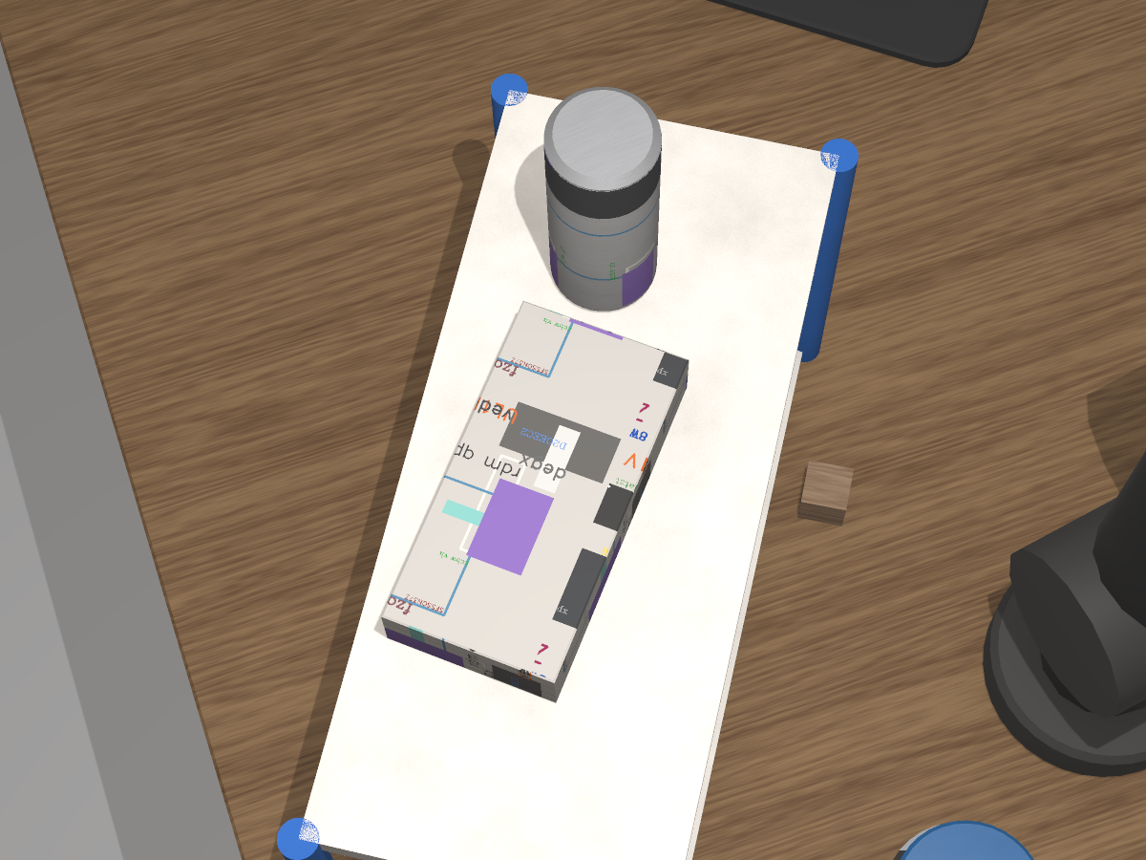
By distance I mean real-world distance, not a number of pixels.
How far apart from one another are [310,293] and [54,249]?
1.07 metres

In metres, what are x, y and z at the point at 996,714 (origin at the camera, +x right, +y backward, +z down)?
(0.240, -1.322, 0.161)

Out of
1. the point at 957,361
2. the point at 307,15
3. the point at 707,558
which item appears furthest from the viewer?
the point at 307,15

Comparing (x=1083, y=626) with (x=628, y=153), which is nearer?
(x=628, y=153)

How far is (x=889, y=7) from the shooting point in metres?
1.49

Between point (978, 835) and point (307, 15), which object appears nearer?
point (978, 835)

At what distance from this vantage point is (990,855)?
116.5cm

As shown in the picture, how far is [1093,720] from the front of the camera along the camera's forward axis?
128.4 centimetres

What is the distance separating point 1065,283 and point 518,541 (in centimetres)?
49.6

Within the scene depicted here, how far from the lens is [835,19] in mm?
1485

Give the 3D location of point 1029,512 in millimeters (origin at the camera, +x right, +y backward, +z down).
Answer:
(268, -1368, 48)

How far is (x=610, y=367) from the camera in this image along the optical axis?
1.11 meters

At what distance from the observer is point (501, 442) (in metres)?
1.09

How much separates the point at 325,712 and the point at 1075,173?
568 mm

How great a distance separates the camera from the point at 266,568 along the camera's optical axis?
4.468ft

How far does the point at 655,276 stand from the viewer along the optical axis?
116.5cm

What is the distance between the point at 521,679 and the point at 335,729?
0.09 meters
